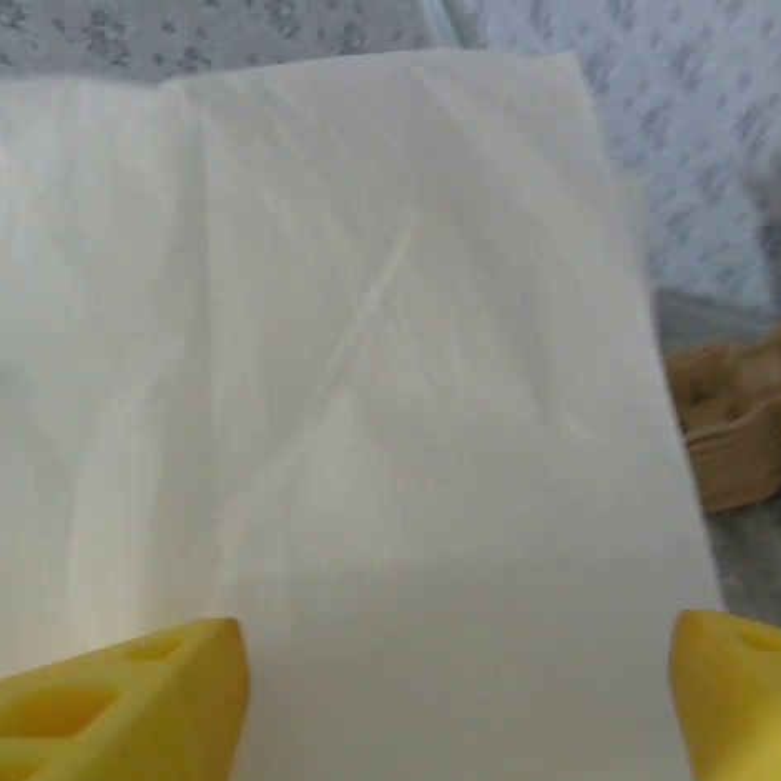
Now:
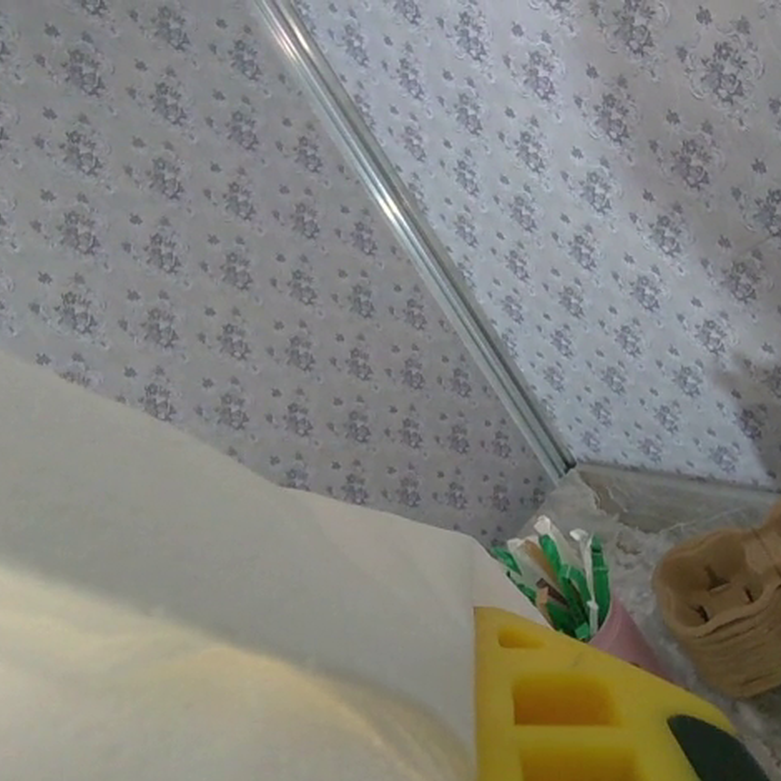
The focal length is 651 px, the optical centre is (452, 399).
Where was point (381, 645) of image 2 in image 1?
moved
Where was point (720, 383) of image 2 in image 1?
[748, 188]
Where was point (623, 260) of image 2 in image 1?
[669, 18]
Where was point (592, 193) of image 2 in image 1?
out of view
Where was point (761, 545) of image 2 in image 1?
[759, 364]
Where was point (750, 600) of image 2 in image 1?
[733, 418]
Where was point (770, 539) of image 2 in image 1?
[769, 358]
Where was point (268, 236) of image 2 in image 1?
out of view
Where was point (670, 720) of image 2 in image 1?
on the gripper
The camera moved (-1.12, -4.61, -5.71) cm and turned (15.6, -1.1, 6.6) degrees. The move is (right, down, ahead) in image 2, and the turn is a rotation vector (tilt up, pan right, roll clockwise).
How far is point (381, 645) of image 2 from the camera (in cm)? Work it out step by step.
Same point in image 1: it moved, so can't triangulate
Estimated depth ≈ 6.3 cm
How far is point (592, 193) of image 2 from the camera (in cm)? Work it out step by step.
Same point in image 1: out of view, so can't triangulate
Estimated depth ≈ 69.1 cm
